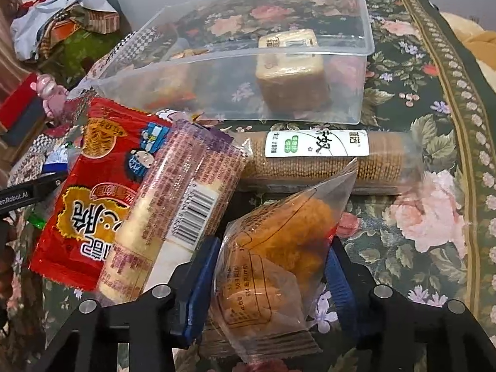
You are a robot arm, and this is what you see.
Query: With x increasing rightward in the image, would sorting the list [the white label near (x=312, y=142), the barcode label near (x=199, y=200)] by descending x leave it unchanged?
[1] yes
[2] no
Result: 1
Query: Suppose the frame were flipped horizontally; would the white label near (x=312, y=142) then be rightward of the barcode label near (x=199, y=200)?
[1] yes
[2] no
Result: 2
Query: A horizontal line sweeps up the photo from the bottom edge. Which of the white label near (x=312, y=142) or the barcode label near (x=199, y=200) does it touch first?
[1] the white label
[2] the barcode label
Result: 2
